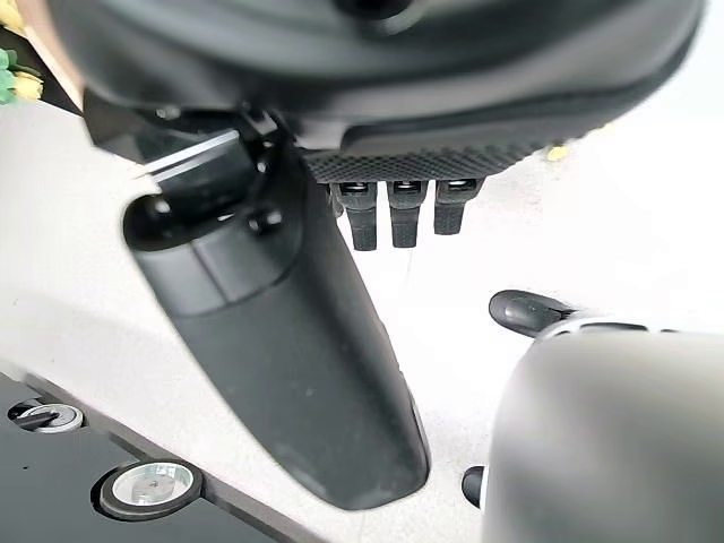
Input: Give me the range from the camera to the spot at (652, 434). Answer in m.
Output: The depth is 0.120 meters.
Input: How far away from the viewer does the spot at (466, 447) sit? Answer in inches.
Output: The camera is 22.1 inches from the spot at (466, 447).
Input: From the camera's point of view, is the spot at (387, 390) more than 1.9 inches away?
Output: yes
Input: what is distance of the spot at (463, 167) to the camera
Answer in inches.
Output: 3.7 inches, roughly.
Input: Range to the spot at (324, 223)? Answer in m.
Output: It's roughly 0.070 meters from the lens.
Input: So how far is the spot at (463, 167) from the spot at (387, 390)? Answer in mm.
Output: About 63 millimeters, straight-line.
